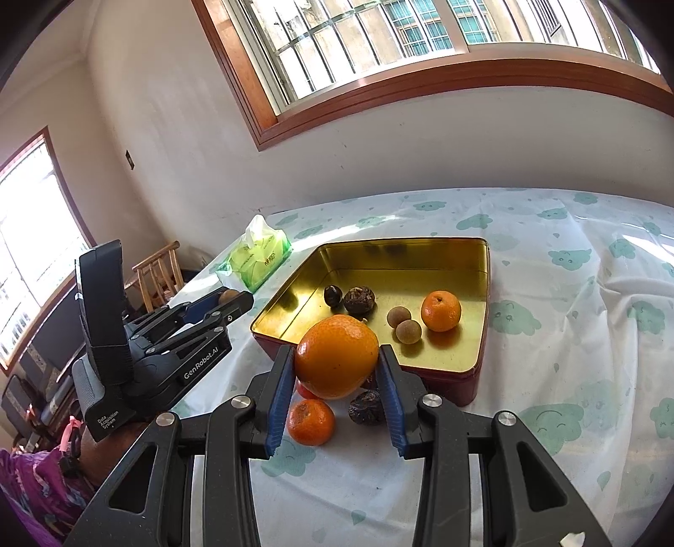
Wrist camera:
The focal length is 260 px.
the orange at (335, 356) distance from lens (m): 0.101
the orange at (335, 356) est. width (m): 0.037
